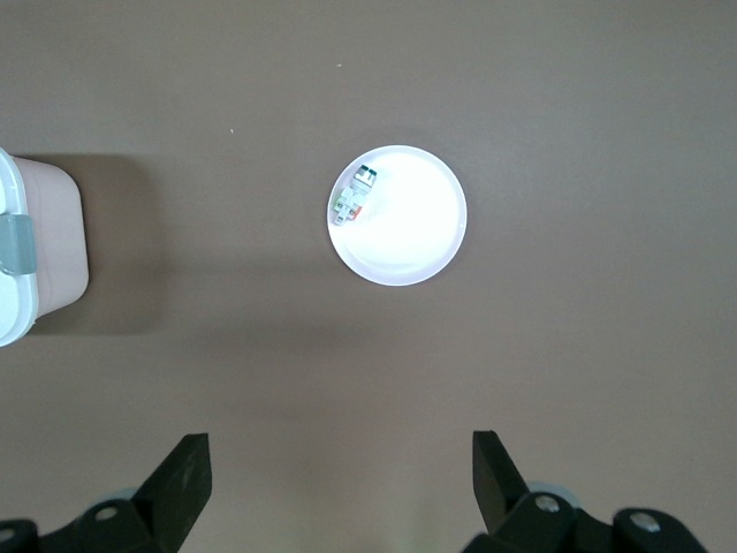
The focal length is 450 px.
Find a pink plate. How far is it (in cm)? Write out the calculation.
Pixel: (408, 229)
Edges: (397, 145), (397, 286)
Apparent size = 286 − 145 = 141 px
Real size ≈ 18.8 cm
Depth = focal length × real size / apparent size = 450 × 18.8 / 141 = 60.0 cm
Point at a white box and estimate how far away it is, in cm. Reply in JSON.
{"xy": [17, 248], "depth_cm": 47.6}
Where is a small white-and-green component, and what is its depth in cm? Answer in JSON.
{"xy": [355, 192], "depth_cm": 57.8}
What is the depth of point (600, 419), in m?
0.64
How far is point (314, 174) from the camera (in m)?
0.61
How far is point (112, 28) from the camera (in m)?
0.59
